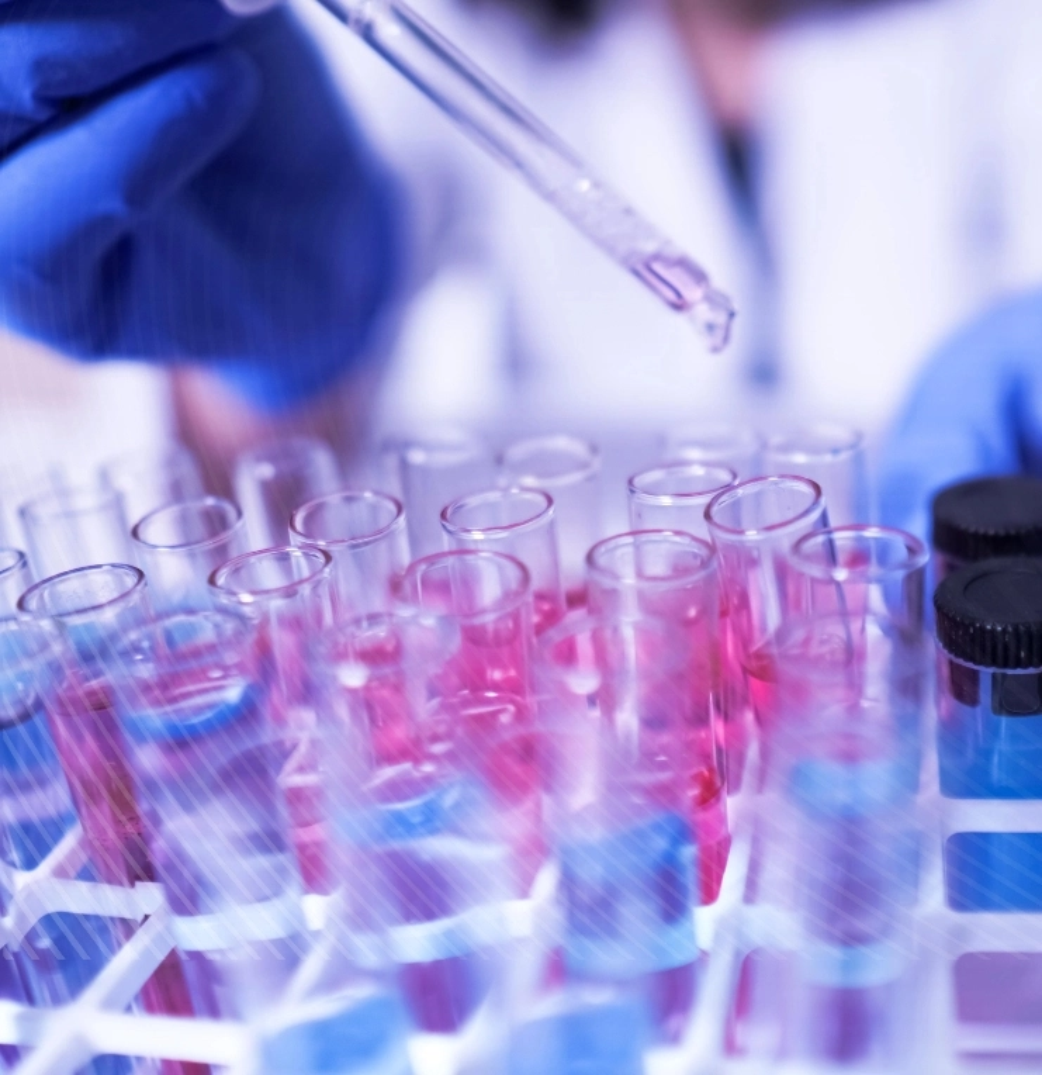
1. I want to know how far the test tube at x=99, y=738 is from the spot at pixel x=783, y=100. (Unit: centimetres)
about 12.3 cm
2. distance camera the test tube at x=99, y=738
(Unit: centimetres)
about 17.2 cm
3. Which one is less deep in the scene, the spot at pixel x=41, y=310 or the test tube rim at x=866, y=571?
the test tube rim at x=866, y=571
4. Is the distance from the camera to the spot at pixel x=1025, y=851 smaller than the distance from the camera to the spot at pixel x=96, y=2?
yes
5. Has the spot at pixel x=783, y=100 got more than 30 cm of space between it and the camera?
no
